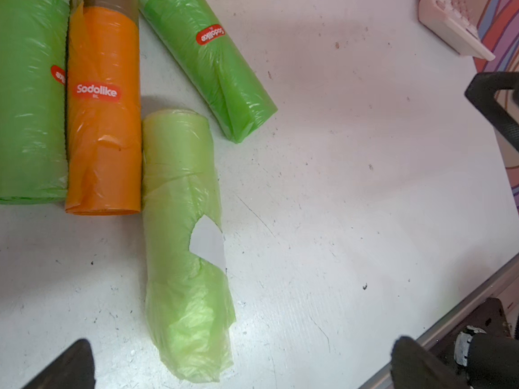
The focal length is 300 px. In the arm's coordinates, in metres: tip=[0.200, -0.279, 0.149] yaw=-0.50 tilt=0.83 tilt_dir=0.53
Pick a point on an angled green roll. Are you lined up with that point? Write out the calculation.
Angled green roll: pixel (202, 48)
Going straight down, the gripper lands at: (160, 312)
Gap right in the image ≈ 0.022 m
Gap up in the image ≈ 0.169 m
Image right, in the arm's axes = (cos(yaw), sin(yaw)) = (cos(-0.50), sin(-0.50)) = (0.878, -0.479)
Image up, in the arm's axes = (-sin(yaw), cos(yaw)) = (0.479, 0.878)
Move = gap right × image right + gap up × image up = 0.022 × (0.878, -0.479) + 0.169 × (0.479, 0.878) = (0.100, 0.138) m
Target = tip + move = (0.200, -0.279) + (0.100, 0.138) = (0.300, -0.141) m
Distance to move = √(0.100² + 0.138²) = 0.170 m
Lined up (within 0.02 m)? 0.170 ≥ 0.02, so no
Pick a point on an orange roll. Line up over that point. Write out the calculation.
Orange roll: pixel (104, 131)
Going straight down, the gripper lands at: (160, 312)
Gap right in the image ≈ -0.039 m
Gap up in the image ≈ 0.096 m
Image right, in the arm's axes = (cos(yaw), sin(yaw)) = (cos(-0.50), sin(-0.50)) = (0.878, -0.479)
Image up, in the arm's axes = (-sin(yaw), cos(yaw)) = (0.479, 0.878)
Move = gap right × image right + gap up × image up = -0.039 × (0.878, -0.479) + 0.096 × (0.479, 0.878) = (0.012, 0.103) m
Target = tip + move = (0.200, -0.279) + (0.012, 0.103) = (0.212, -0.176) m
Distance to move = √(0.012² + 0.103²) = 0.104 m
Lined up to begin with (within 0.02 m)? 0.104 ≥ 0.02, so no
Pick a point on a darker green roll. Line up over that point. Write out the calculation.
Darker green roll: pixel (20, 100)
Going straight down, the gripper lands at: (160, 312)
Gap right in the image ≈ -0.081 m
Gap up in the image ≈ 0.107 m
Image right, in the arm's axes = (cos(yaw), sin(yaw)) = (cos(-0.50), sin(-0.50)) = (0.878, -0.479)
Image up, in the arm's axes = (-sin(yaw), cos(yaw)) = (0.479, 0.878)
Move = gap right × image right + gap up × image up = -0.081 × (0.878, -0.479) + 0.107 × (0.479, 0.878) = (-0.020, 0.133) m
Target = tip + move = (0.200, -0.279) + (-0.020, 0.133) = (0.180, -0.146) m
Distance to move = √((-0.020)² + 0.133²) = 0.134 m
Lined up to begin with (within 0.02 m)? 0.134 ≥ 0.02, so no
